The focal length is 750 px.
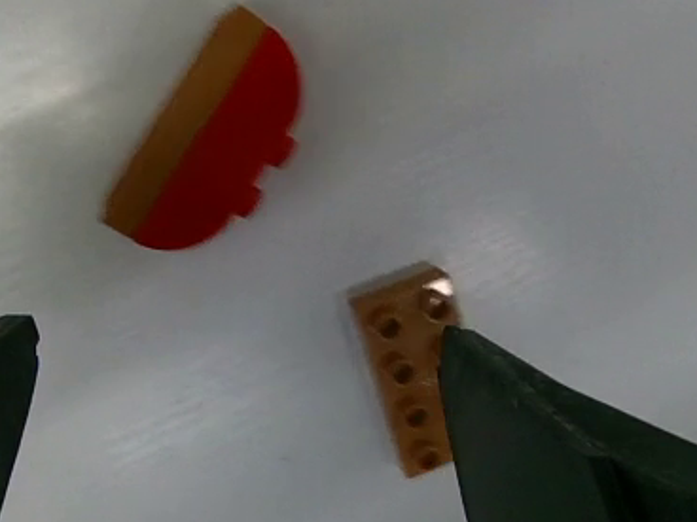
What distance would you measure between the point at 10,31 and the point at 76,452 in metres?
0.126

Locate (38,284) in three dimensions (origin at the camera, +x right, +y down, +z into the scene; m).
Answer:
(-0.090, 0.007, 0.208)

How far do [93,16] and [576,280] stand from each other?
173 mm

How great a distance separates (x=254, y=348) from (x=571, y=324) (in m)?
0.108

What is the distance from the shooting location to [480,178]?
23.7 cm

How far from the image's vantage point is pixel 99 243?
0.210m

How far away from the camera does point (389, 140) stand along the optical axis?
226 millimetres

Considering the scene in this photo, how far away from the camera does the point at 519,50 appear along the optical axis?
231 mm

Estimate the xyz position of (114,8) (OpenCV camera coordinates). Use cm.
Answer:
(-6.4, -6.9, 19.6)

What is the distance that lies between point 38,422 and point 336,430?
94 millimetres

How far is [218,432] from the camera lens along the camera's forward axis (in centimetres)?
23.4

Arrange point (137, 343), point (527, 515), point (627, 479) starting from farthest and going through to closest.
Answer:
point (137, 343) → point (527, 515) → point (627, 479)

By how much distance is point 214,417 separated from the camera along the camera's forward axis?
232 millimetres

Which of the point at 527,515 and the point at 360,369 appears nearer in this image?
the point at 527,515

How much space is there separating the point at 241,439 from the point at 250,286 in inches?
2.01

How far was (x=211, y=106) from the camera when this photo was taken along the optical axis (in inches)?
7.07

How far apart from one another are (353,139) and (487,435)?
12.3 cm

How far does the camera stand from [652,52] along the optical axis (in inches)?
9.57

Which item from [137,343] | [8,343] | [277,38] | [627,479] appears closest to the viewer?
[627,479]

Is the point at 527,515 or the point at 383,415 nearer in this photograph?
the point at 527,515

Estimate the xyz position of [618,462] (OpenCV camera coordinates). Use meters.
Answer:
(0.029, 0.022, 0.083)

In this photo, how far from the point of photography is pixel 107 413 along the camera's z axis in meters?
0.222
